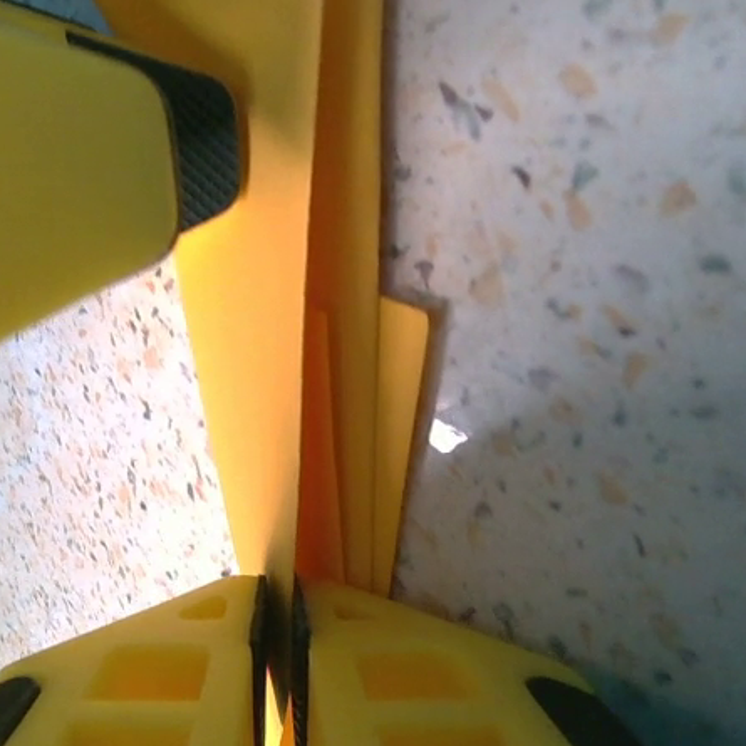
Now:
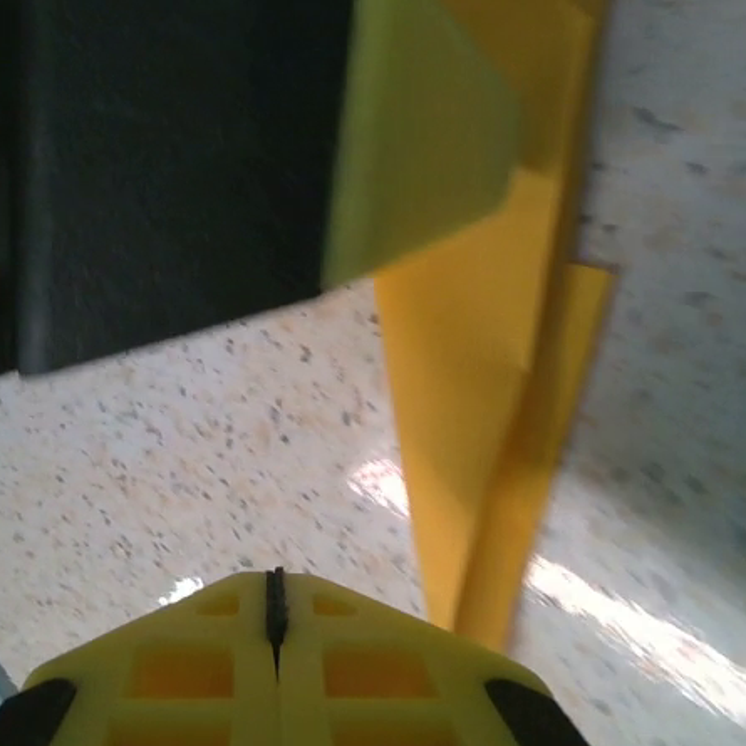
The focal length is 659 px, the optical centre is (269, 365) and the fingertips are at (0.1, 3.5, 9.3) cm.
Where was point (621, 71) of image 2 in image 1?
[416, 27]
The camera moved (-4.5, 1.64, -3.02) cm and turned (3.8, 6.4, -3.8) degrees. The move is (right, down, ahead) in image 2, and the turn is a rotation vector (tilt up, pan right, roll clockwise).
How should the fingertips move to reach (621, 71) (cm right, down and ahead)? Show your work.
Match in image 1: (416, 27)
Lens distortion: small
Corrected for the turn = (416, 27) rotated by (-3.8, -6.4, 3.8) degrees = (357, 94)
Shift in x = 357 - 621 = -264 px
Pixels from centre = 357 - 269 = 88 px
Depth = (focal length * move right - pixels from centre * move ahead) / shift = (659 * (-4.5) - 88 * (-3.02)) / (-264) = (-2965.5 - (-265.76)) / (-264) = -2699.74 / (-264) = 10.2 cm
Right of the camera = (x - centre x) * depth / focal length = (621 - 269) * 10.2 / 659 = 5.4 cm
Down from the camera = (y - centre y) * depth / focal length = (71 - 365) * 10.2 / 659 = -4.6 cm
Offset = (right, down, depth) - fingertips = (5.4, -4.6, 10.2) - (0.1, 3.5, 9.3) = (5.3, -8.1, 0.9) cm
Between the fingers? no
